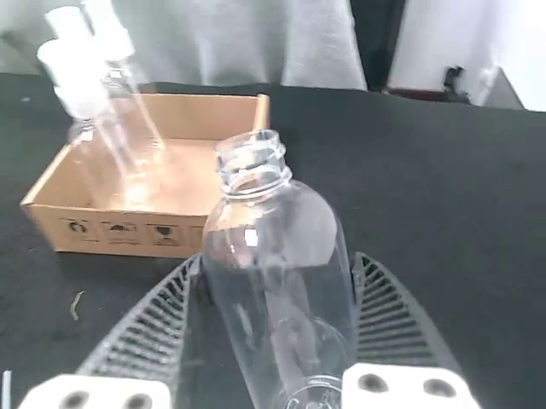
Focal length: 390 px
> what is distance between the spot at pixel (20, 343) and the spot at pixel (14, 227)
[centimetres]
10.5 centimetres
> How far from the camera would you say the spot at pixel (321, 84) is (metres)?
It's roughly 0.412 metres from the lens.
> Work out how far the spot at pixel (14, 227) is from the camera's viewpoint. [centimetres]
It's 30.5 centimetres away.
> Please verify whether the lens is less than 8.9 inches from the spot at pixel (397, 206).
No
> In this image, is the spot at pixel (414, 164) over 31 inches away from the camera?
No
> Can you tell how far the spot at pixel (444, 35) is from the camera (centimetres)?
It's roughly 108.6 centimetres from the lens.
